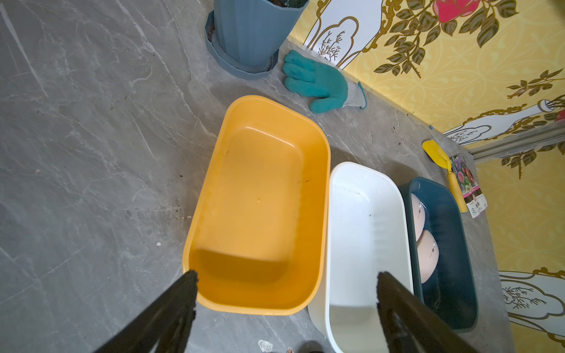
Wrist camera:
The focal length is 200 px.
Is the yellow tub near (256, 240) rightward of where the gripper currently is?
=> nope
How far does the hand have to reach forward to get level with the yellow tub near (256, 240)?
=> 147 millimetres
